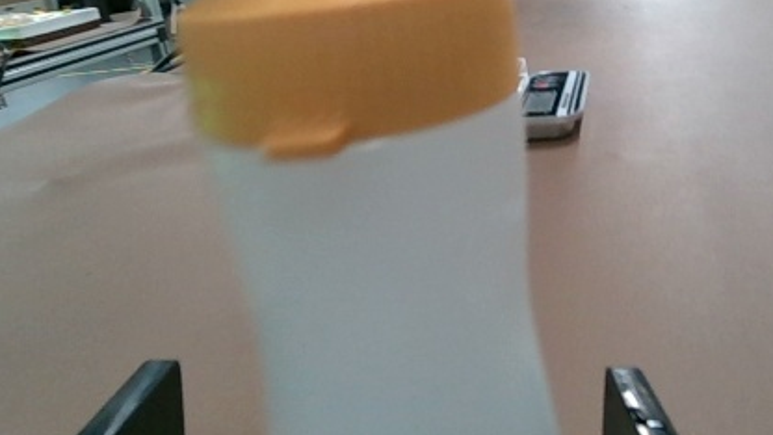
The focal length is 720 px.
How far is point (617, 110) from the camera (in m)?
0.573
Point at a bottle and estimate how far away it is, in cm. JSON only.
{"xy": [353, 86], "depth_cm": 8.9}
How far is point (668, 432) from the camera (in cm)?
12.1
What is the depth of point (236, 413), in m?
0.265
